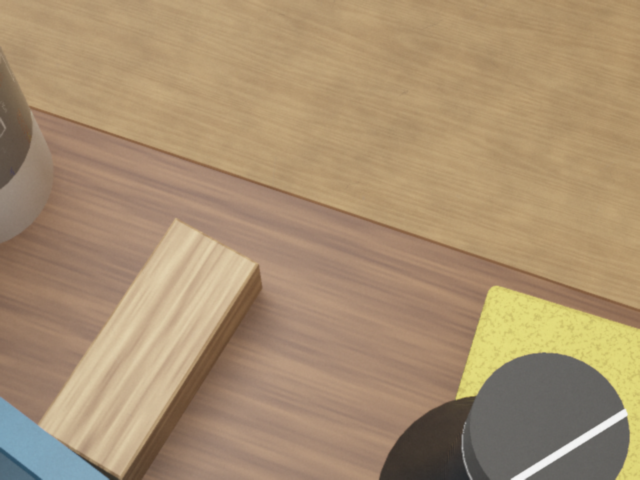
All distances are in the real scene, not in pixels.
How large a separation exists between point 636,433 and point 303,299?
13.1cm

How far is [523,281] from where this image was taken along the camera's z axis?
0.503 metres

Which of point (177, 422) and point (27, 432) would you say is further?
point (177, 422)

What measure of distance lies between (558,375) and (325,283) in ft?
0.836

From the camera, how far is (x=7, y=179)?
47.3cm

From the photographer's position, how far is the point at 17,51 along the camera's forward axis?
122.3 centimetres

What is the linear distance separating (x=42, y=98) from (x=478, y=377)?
2.697ft

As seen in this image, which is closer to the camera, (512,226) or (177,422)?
(177,422)

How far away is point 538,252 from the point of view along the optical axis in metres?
1.149

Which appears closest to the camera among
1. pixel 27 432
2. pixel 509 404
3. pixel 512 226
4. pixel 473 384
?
pixel 509 404

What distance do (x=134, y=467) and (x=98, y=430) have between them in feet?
0.059

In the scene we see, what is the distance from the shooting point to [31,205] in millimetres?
503

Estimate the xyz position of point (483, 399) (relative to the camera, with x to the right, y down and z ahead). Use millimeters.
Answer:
(31, 30, 251)

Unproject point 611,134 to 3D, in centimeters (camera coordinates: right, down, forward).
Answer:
(26.2, -9.5, 118.8)

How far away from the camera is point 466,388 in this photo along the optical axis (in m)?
0.463

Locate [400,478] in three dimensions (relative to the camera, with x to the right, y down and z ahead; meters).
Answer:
(0.020, 0.058, 0.324)

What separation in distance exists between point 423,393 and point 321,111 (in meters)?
0.733

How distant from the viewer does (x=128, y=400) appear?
1.502 ft

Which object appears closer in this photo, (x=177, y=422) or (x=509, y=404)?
(x=509, y=404)

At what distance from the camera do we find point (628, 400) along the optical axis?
0.461m

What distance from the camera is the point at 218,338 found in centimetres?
47.6

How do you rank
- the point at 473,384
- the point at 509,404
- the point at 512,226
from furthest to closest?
the point at 512,226 → the point at 473,384 → the point at 509,404

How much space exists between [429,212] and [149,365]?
0.721 metres
